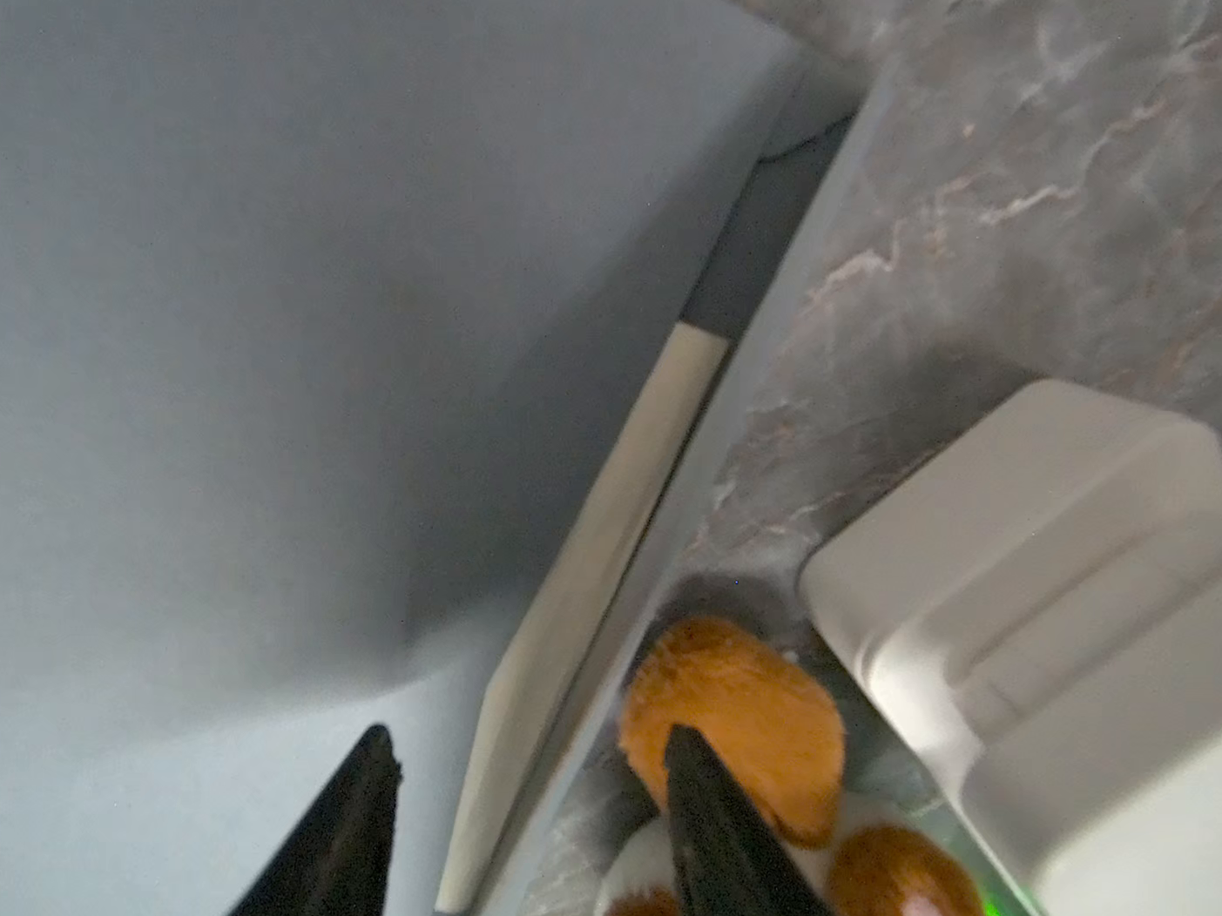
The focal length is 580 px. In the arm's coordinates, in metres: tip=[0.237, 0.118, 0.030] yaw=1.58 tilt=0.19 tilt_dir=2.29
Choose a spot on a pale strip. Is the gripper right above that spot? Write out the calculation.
Pale strip: at (597, 545)
Where the gripper would land: (533, 669)
Gap right in the picture ≈ 0.012 m
Gap up in the picture ≈ 0.024 m
Picture right, in the arm's axes = (cos(yaw), sin(yaw)) = (cos(1.58), sin(1.58)) = (-0.009, 1.000)
Picture up, in the arm's axes = (-sin(yaw), cos(yaw)) = (-1.000, -0.009)
Move = gap right × picture right + gap up × picture up = 0.012 × (-0.009, 1.000) + 0.024 × (-1.000, -0.009) = (-0.024, 0.012) m
New position = tip + move = (0.237, 0.118) + (-0.024, 0.012) = (0.213, 0.130) m
Length of the move = √((-0.024)² + 0.012²) = 0.027 m
Lined up (within 0.02 m)? 0.027 ≥ 0.02, so no
